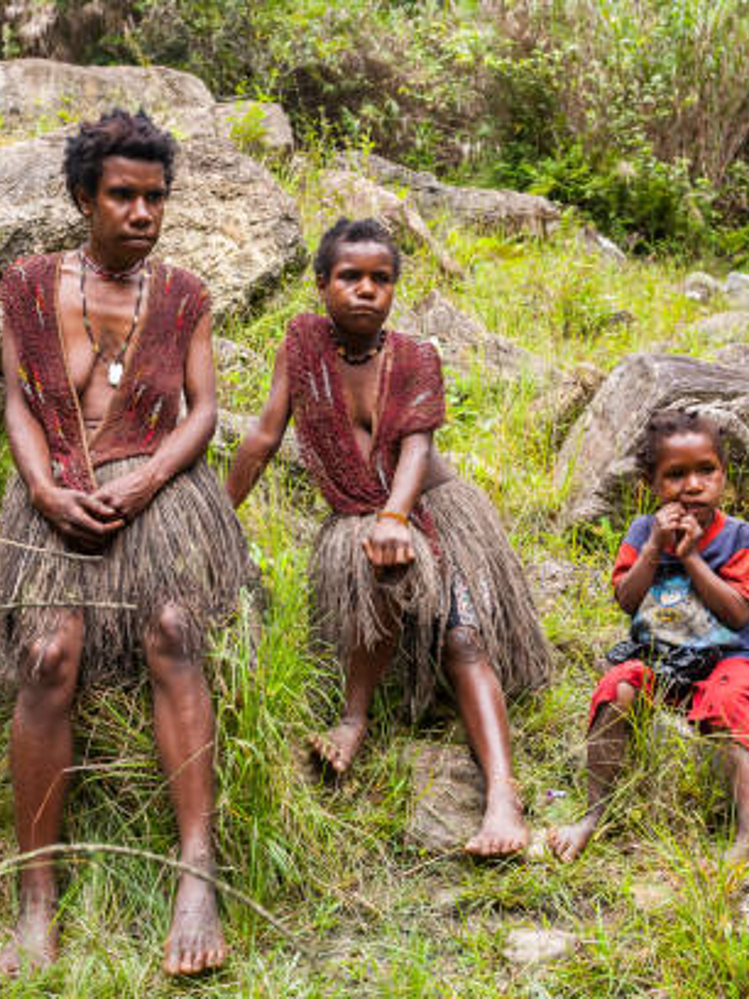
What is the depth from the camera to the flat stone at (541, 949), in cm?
218.0
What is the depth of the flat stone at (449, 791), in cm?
264.6
